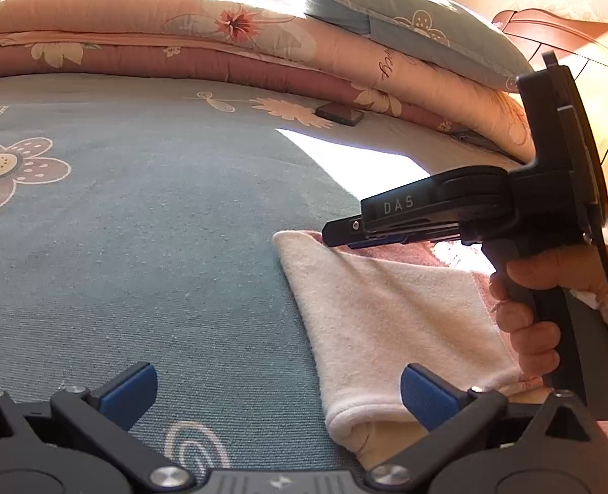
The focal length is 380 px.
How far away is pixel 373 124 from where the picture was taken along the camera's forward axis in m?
0.727

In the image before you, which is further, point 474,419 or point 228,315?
point 228,315

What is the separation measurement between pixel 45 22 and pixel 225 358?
0.850 meters

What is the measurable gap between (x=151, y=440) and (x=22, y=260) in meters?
0.154

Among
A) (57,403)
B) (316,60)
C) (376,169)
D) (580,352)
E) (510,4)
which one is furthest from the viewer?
(510,4)

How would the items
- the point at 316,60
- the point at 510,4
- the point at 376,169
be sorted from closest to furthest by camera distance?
1. the point at 376,169
2. the point at 316,60
3. the point at 510,4

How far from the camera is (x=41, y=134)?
354 millimetres

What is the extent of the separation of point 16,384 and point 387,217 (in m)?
0.212

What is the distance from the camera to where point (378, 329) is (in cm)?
22.9

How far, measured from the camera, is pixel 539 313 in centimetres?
17.5

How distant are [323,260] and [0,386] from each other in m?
0.216

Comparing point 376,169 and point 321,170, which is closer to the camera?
point 321,170

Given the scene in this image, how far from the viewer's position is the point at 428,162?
1.964 feet

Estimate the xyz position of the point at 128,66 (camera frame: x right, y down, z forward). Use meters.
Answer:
(-0.360, -0.389, 0.669)

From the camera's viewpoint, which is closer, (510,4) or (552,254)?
(552,254)

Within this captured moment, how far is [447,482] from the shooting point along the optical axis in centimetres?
5.4

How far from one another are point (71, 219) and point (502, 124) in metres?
0.991

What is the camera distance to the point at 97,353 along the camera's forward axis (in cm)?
16.3

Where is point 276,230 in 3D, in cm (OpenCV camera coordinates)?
(-2.2, -1.4, 30.0)

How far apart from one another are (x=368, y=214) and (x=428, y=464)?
0.168 m

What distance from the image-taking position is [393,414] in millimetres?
165

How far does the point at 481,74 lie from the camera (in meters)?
0.810

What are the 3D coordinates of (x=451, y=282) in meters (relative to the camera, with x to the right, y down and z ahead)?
(0.124, 0.028, 0.300)
